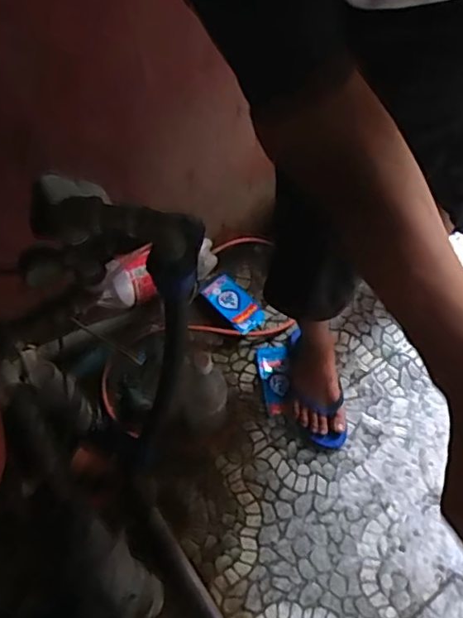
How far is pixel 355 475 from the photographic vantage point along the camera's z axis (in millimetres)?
1126

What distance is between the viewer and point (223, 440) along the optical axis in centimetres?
115.1

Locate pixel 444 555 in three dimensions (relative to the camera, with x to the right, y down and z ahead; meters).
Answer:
(0.407, 0.470, 1.059)

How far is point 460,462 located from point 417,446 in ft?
2.968

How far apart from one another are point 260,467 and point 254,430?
77 mm

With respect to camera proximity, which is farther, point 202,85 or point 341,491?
point 341,491

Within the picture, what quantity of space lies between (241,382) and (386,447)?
13.05 inches

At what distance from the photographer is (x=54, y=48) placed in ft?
2.135

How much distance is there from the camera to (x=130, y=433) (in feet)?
3.711

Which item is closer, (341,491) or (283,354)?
(341,491)

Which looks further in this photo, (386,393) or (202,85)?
(386,393)

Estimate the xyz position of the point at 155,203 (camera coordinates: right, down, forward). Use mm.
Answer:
(-134, -187, 977)

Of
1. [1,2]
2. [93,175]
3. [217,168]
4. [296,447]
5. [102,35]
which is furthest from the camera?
[296,447]

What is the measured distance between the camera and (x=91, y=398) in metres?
1.159

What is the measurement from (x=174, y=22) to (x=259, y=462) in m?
0.816

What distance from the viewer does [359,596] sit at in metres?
1.022

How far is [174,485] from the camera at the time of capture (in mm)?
1095

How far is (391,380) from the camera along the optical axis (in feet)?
3.982

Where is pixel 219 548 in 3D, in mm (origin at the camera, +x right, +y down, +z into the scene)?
(-23, 456, 1057)

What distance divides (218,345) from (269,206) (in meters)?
0.330

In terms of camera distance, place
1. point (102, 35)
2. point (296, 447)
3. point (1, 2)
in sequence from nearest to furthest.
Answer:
point (1, 2)
point (102, 35)
point (296, 447)

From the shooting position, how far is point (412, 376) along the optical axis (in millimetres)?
1219

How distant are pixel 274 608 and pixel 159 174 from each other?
0.803 metres
